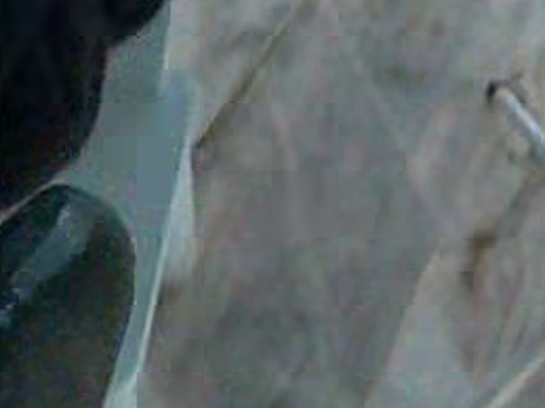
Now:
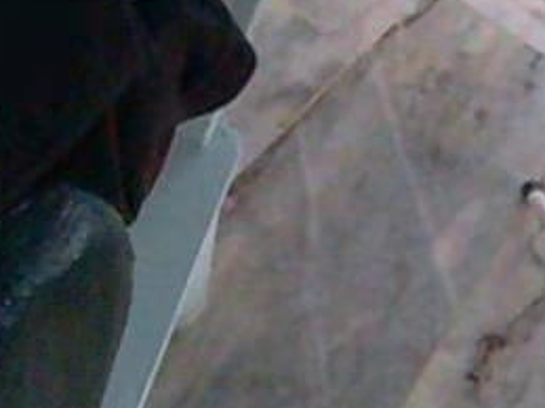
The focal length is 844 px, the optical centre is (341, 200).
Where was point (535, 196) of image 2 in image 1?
[501, 96]
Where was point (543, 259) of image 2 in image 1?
[519, 154]
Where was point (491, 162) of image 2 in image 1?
[452, 72]
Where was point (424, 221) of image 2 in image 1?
[396, 139]
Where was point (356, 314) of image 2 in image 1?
[346, 237]
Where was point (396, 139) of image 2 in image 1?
[356, 65]
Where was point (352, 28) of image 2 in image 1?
out of view
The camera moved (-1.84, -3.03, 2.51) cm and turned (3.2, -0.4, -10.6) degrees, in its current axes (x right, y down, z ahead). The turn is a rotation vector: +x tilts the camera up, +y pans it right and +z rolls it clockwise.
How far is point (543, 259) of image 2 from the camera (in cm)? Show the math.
In image 1: (519, 154)
Lens distortion: small
Without the rotation = (519, 154) rotated by (-3.2, 0.4, 10.6) degrees = (526, 235)
Parallax in y = 235 − 259 = -24 px
Pixels from centre = 235 − 200 = 35 px
Depth = (focal length × move down − pixels from centre × move ahead) / parallax = (844 × (-3.03) − 35 × 2.51) / (-24) = (-2557.32 − 87.85) / (-24) = -2645.17 / (-24) = 110.2 cm
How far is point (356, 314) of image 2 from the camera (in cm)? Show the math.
In image 1: (346, 237)
Lens distortion: small
Without the rotation = (346, 237) rotated by (-3.2, 0.4, 10.6) degrees = (341, 285)
Parallax in y = 285 − 314 = -29 px
Pixels from centre = 285 − 200 = 85 px
Depth = (focal length × move down − pixels from centre × move ahead) / parallax = (844 × (-3.03) − 85 × 2.51) / (-29) = (-2557.32 − 213.35) / (-29) = -2770.67 / (-29) = 95.5 cm
